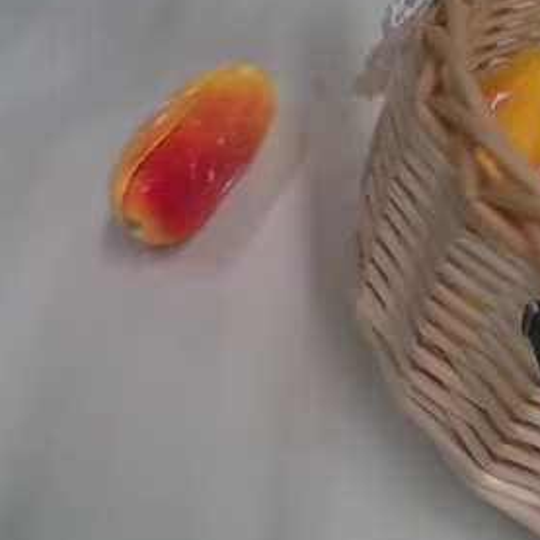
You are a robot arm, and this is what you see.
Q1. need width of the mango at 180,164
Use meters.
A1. around 0.042 m

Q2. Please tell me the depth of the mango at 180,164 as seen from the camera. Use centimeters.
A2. around 30.1 cm

